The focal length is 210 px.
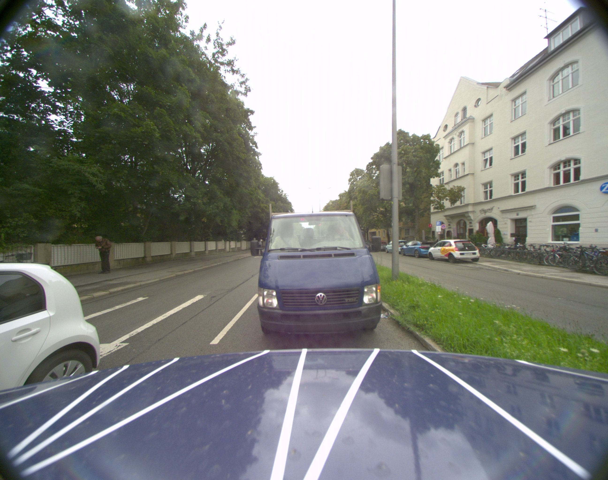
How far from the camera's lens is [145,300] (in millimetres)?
6583

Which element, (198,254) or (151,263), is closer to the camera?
(151,263)

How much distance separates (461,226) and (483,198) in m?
4.57

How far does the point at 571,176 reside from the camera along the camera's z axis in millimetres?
18286

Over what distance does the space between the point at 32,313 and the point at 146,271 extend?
1209 centimetres

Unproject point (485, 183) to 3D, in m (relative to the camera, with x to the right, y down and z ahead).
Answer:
(19.62, -6.42, 23.25)

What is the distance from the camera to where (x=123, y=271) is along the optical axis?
11.8 meters

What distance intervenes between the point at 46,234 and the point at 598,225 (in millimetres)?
30687

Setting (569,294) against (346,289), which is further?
(569,294)

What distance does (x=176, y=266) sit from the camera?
1413 cm

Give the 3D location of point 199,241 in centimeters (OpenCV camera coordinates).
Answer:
(-1172, -11, 2366)

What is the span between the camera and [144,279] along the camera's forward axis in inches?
387

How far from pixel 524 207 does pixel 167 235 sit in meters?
30.4

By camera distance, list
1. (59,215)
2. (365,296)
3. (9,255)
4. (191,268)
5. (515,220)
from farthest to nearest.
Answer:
(515,220) → (191,268) → (59,215) → (9,255) → (365,296)

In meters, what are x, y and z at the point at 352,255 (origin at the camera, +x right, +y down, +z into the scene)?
(0.79, 0.22, 3.58)

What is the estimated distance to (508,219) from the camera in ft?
67.7

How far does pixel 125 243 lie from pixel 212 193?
222 inches

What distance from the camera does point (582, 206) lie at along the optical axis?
15.1 metres

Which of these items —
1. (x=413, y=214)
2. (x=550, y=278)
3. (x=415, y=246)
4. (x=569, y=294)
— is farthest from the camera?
(x=413, y=214)

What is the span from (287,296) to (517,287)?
885 cm

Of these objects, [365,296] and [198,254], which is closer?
[365,296]

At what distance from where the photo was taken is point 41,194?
7.88 m

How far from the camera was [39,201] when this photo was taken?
8.02 meters
